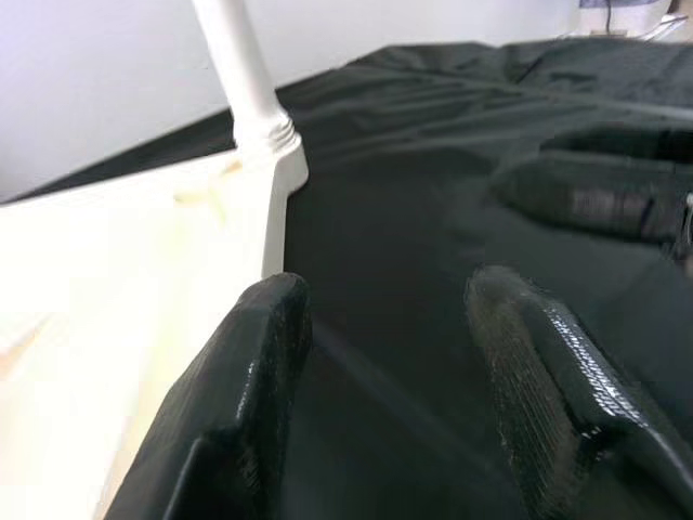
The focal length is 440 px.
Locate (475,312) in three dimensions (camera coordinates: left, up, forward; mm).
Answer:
(-27, -11, 93)

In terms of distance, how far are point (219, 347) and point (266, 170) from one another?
11.34 inches

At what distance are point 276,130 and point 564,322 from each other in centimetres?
32.5

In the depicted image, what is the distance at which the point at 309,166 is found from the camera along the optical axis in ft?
1.315

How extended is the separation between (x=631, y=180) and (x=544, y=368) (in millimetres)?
108

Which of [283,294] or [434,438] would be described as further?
[434,438]

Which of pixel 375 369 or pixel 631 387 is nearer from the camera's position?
pixel 631 387

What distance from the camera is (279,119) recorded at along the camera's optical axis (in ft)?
1.202

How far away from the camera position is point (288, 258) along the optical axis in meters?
0.273

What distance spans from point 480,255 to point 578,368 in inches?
7.60

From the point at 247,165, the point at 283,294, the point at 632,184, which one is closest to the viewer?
the point at 283,294

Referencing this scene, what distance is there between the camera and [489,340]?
0.085 meters

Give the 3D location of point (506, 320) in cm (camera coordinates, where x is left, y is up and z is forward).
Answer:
(-2.7, -1.0, 7.6)

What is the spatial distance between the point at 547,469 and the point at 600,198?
4.45 inches

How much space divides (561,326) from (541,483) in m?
0.024

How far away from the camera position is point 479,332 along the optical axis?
3.66 inches

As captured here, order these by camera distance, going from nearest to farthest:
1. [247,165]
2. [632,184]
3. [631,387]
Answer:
[631,387]
[632,184]
[247,165]

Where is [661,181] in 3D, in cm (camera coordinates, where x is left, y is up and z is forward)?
(-9.8, 2.5, 13.8)

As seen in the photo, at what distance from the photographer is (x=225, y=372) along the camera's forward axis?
0.063m

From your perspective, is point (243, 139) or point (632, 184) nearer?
point (632, 184)

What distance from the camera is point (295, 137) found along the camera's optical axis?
374 mm

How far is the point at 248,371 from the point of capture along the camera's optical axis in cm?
6.4

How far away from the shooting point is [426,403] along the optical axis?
16.9cm
